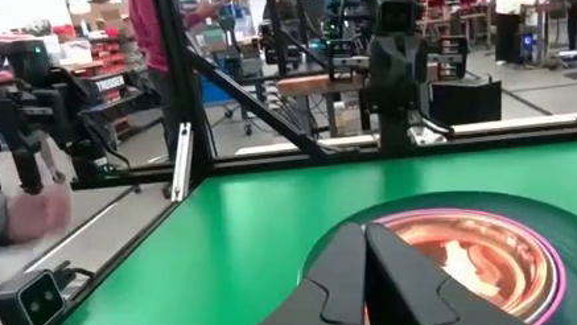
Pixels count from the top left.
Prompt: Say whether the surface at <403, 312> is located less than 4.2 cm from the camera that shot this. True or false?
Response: False.

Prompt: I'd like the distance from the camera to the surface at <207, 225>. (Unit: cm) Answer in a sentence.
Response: From the viewpoint of this photo, the surface at <207, 225> is 58.9 cm away.

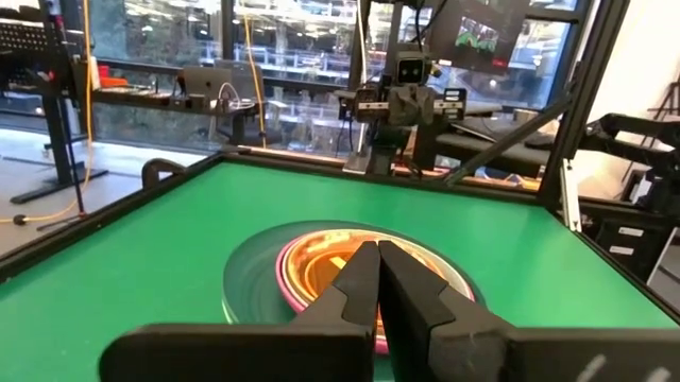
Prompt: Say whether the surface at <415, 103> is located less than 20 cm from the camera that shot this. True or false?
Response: False.

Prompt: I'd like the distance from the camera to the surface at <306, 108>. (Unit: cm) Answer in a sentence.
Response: From the viewpoint of this photo, the surface at <306, 108> is 332.4 cm away.

